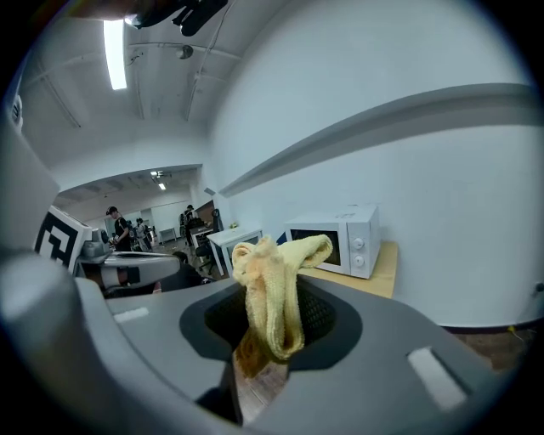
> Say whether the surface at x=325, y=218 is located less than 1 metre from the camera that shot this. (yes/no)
yes
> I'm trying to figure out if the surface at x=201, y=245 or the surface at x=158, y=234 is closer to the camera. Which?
I'd say the surface at x=201, y=245.
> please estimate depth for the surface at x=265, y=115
About 1.02 metres.
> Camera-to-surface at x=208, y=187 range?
About 2.44 metres.
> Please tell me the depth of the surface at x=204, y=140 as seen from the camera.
I'd say 2.41 metres.
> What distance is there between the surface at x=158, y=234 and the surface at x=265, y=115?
I get 6.73 metres.
